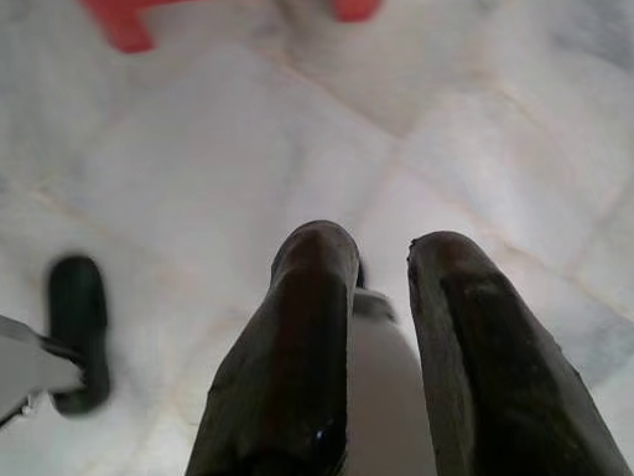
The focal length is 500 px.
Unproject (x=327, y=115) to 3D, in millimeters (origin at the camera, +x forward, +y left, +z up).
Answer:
(620, -13, 152)

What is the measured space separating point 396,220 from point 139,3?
1.231 feet

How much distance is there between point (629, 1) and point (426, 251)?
71.3 centimetres

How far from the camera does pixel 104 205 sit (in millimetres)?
632

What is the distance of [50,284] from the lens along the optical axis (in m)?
0.63

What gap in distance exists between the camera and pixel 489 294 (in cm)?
6.9

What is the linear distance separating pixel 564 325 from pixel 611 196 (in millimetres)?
179

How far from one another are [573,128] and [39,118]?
2.203 ft

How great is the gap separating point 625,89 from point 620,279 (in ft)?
0.81

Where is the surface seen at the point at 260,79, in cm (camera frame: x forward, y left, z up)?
(61.8, 7.0, 19.6)

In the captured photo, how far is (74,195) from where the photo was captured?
2.073ft

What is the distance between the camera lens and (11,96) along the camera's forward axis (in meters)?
0.62

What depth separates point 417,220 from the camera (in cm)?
62.9

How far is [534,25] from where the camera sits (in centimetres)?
60.9

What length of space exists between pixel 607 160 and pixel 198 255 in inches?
21.21

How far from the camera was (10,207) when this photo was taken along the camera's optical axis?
2.084 feet

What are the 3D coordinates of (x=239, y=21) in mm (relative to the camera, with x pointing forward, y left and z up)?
(613, 96, 267)

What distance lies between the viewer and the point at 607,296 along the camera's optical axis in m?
0.63
